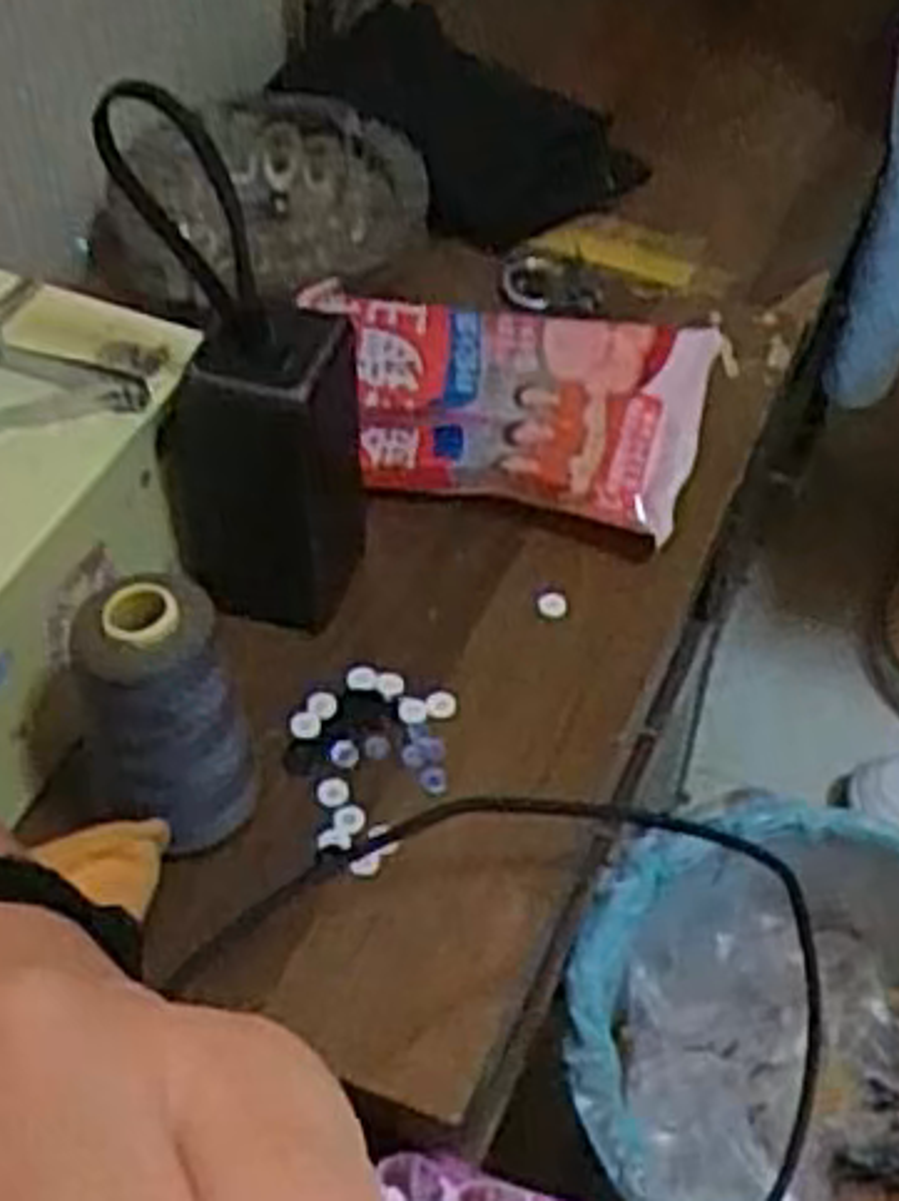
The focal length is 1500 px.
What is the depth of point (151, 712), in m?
0.48
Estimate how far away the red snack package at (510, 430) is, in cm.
65.3
